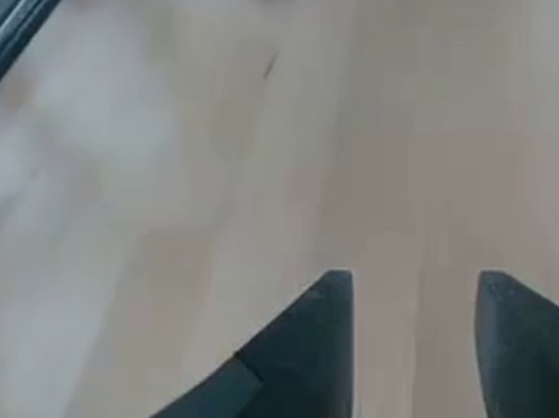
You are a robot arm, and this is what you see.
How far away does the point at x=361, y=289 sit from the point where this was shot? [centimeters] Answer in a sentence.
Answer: The z-distance from the camera to the point at x=361, y=289 is 26.9 centimeters.
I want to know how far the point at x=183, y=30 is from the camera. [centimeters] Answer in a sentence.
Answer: The point at x=183, y=30 appears at a camera distance of 48.6 centimeters.
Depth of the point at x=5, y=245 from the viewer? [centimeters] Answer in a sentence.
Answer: In camera coordinates, the point at x=5, y=245 has a depth of 37.4 centimeters.
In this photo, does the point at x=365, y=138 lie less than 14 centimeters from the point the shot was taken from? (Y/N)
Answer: N
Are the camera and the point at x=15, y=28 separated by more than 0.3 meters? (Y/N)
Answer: Y
